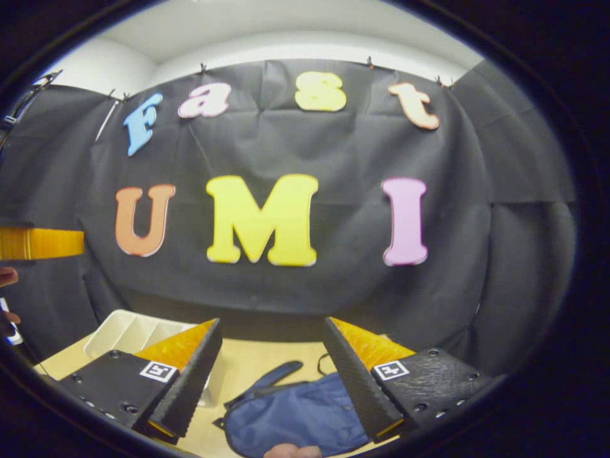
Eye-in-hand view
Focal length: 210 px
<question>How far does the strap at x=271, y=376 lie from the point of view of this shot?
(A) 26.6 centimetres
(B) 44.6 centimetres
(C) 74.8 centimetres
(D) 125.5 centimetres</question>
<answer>B</answer>
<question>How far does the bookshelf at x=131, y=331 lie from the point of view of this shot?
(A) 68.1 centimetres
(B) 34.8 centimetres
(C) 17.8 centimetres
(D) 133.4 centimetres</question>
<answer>B</answer>
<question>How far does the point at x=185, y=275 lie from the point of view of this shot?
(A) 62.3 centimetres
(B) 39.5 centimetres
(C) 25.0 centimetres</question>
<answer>A</answer>
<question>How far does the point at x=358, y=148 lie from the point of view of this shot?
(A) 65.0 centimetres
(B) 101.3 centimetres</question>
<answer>A</answer>
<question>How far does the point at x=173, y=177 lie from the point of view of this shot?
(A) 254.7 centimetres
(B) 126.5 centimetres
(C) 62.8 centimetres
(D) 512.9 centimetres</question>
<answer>C</answer>
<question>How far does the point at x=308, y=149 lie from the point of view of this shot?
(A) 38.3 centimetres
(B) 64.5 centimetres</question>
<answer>B</answer>
